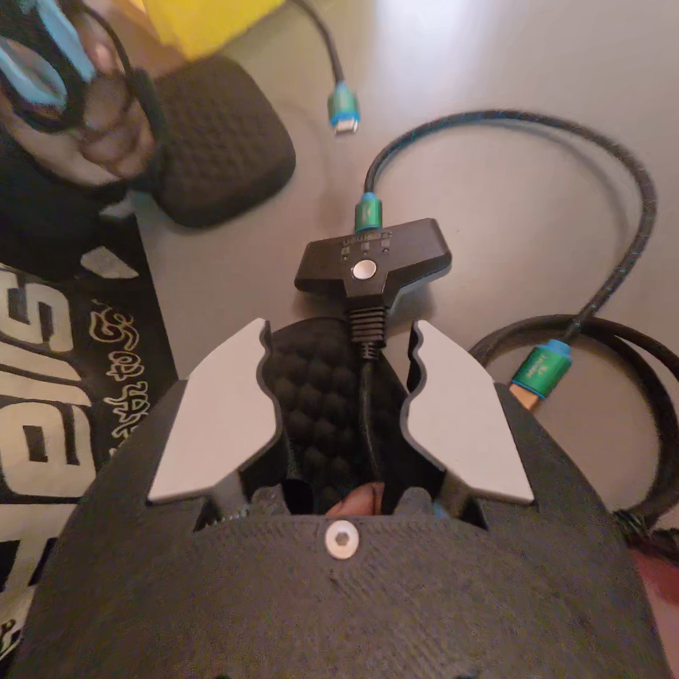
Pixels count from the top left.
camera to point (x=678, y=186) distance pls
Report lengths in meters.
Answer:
0.199 meters
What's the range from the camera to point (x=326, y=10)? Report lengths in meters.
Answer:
0.312 meters
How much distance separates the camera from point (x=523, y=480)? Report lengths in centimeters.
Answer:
6.3 centimeters
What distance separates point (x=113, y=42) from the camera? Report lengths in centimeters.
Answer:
16.1 centimeters
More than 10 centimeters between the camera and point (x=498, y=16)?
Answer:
yes
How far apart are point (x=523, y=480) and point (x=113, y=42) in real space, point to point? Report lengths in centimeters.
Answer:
27.2 centimeters
